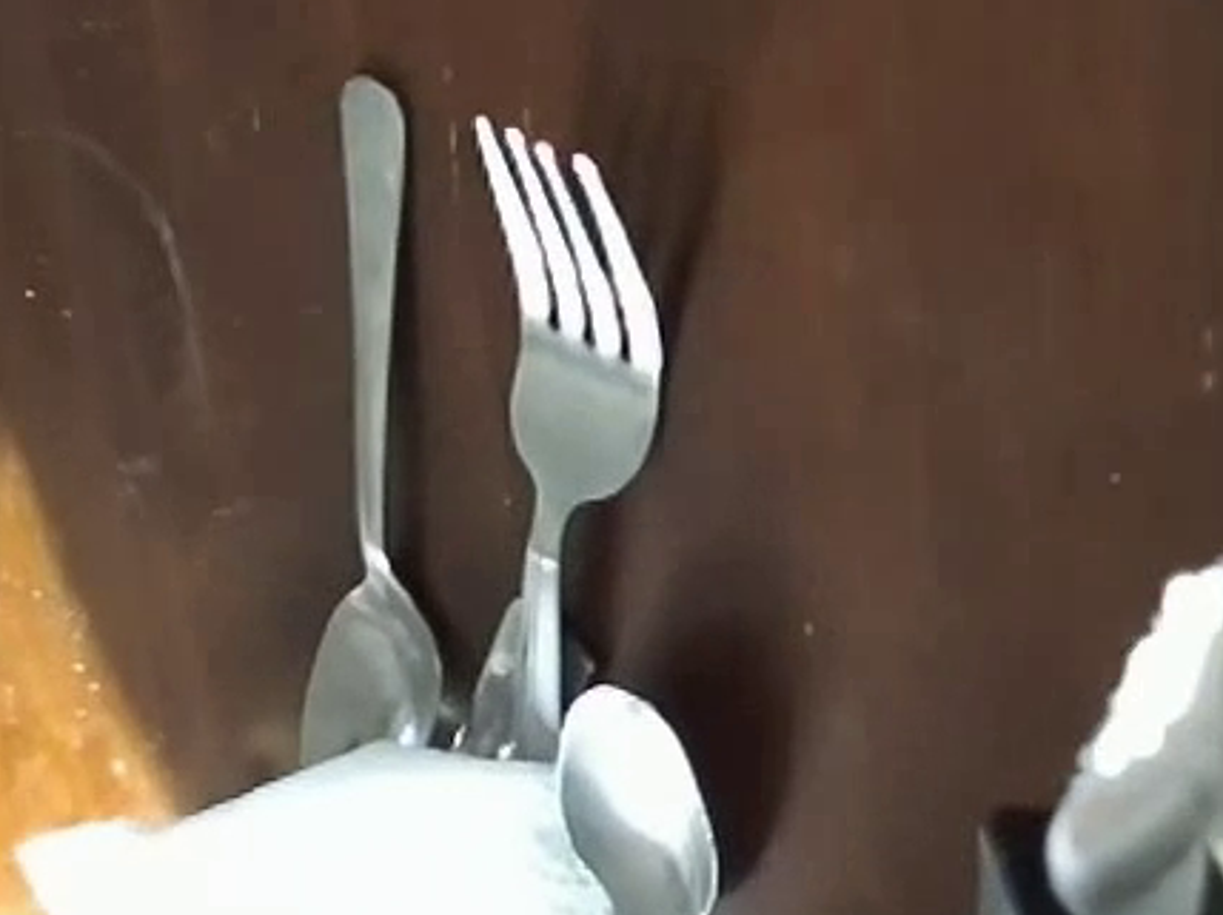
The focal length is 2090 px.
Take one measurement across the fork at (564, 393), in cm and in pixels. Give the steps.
True size ≈ 9.7 cm
Endpoints: (557, 735), (570, 156)
Apparent size = √((570 − 557)² + (735 − 156)²) = 579 px
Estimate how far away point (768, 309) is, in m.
0.30
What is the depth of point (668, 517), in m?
0.32
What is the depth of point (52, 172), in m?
0.38
